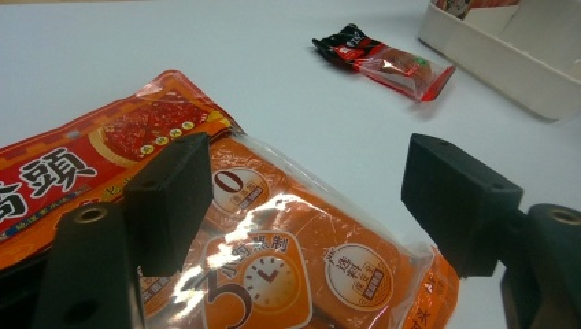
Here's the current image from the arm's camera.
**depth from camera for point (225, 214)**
16.2cm

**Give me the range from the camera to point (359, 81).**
32.5cm

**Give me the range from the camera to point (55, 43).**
27.0cm

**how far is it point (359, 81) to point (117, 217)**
29.9cm

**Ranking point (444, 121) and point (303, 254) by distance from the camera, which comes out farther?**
point (444, 121)

